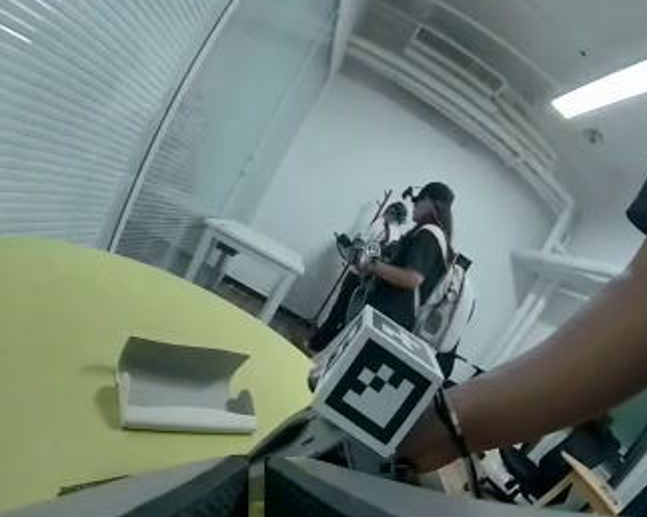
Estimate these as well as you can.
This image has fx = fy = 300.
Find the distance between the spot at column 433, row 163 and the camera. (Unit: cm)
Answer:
311.7 centimeters
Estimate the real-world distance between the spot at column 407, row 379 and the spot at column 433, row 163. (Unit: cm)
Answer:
329.7 centimeters
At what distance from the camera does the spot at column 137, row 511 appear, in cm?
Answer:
4.5 centimeters
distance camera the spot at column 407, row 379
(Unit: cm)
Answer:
18.4 centimeters
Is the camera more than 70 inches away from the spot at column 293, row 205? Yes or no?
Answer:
Yes
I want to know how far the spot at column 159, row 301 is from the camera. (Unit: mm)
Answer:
494 millimeters
